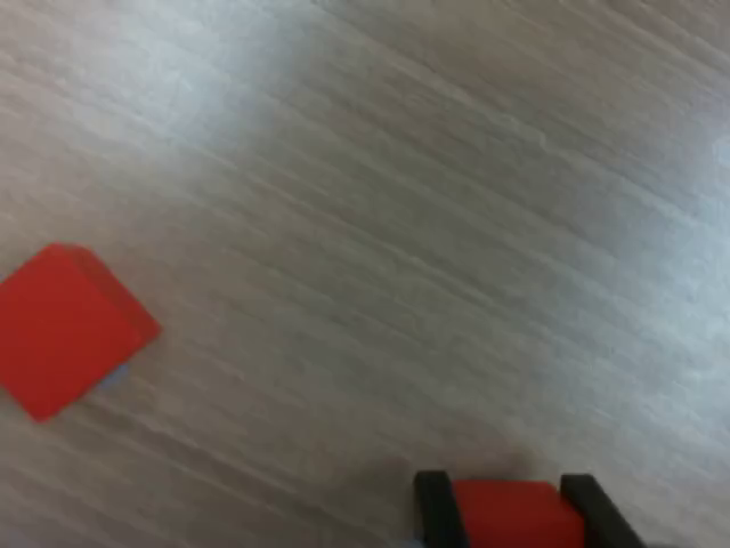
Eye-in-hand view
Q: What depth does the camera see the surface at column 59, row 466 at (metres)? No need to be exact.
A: 0.16 m
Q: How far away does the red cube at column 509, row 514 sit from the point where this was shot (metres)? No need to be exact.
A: 0.14 m
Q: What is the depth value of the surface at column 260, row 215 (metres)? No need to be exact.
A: 0.16 m
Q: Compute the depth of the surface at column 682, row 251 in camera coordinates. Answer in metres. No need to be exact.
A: 0.18 m
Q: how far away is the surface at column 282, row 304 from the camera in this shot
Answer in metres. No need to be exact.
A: 0.16 m
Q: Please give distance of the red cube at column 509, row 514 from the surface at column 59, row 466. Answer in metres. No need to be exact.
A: 0.10 m
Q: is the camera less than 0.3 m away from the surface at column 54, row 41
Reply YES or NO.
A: YES
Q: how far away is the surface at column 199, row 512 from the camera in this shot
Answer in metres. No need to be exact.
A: 0.16 m
